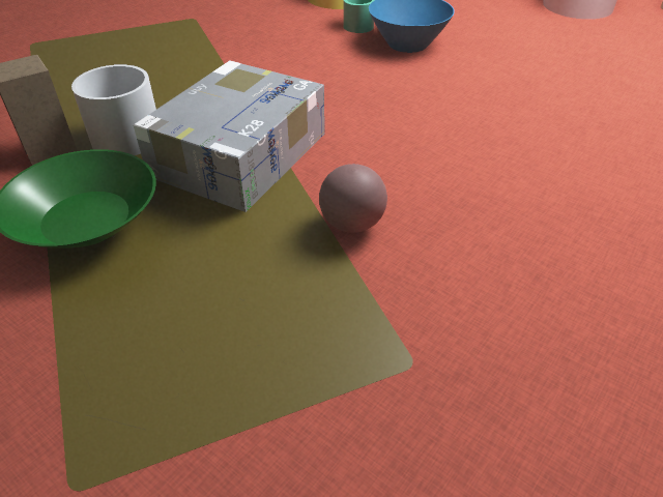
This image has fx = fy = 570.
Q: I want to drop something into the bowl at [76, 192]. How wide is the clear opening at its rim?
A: 4.5 inches
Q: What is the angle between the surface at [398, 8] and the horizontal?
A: 59°
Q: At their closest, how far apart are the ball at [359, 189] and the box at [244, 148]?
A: 2.2 inches
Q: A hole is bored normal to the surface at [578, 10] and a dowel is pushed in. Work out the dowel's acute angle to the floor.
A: 1°
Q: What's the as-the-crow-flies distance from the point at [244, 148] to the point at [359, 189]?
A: 3.8 inches
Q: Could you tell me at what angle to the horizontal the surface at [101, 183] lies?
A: 41°
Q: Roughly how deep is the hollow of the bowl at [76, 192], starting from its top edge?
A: 0.9 inches
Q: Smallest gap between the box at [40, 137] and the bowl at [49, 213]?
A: 1.8 inches
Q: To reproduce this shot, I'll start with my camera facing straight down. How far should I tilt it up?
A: 47°
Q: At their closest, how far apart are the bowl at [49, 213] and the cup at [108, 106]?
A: 1.3 inches
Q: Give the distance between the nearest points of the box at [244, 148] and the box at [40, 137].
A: 3.2 inches
